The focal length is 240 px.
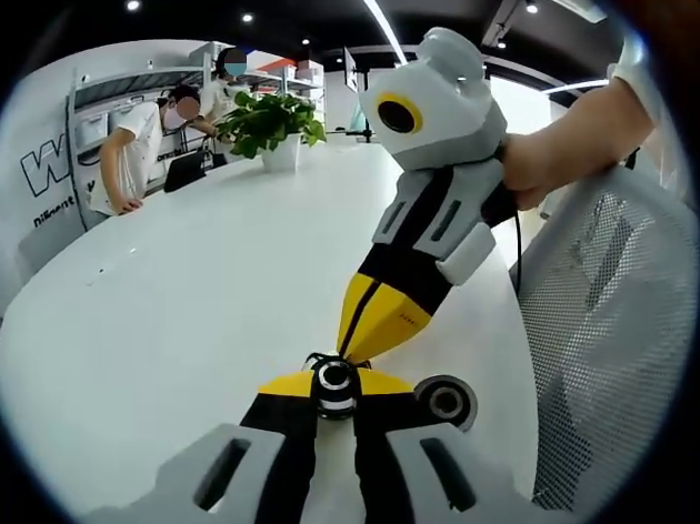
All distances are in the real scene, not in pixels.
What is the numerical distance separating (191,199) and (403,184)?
0.625 metres

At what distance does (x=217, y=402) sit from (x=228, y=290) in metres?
0.123

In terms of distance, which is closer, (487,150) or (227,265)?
(487,150)

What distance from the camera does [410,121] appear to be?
0.108 meters

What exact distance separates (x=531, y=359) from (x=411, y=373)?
0.108 meters

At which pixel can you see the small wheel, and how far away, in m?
(333, 393), 0.111 m

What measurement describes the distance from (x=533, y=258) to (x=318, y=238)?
274 millimetres

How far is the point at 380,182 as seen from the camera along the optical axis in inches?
22.24

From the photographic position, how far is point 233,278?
0.764 feet

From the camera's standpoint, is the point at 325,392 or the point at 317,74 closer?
the point at 325,392

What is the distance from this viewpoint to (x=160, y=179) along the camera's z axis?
4.973 feet

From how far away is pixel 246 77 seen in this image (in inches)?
86.67

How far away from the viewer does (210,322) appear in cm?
17.6

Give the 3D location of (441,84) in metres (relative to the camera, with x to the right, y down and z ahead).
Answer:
(0.045, -0.086, 0.084)

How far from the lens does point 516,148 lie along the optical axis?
0.360 ft

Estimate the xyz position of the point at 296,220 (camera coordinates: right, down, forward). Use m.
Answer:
(-0.085, -0.066, 0.361)

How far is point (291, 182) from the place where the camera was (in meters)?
0.585

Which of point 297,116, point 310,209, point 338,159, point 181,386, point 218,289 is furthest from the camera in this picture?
point 338,159

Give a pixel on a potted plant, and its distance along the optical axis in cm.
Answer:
[271, 120], 61.5 cm
